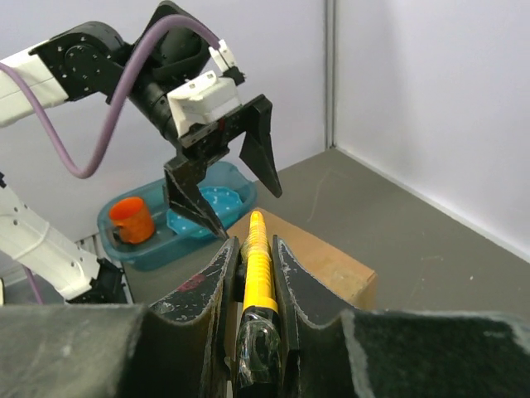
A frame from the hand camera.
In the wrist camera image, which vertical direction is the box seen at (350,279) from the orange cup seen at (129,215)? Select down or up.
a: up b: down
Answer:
b
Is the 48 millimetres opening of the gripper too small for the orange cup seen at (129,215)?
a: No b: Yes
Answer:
b
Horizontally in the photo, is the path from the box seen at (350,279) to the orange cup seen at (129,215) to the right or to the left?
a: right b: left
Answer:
b
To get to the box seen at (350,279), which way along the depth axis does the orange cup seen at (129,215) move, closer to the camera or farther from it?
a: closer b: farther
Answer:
a
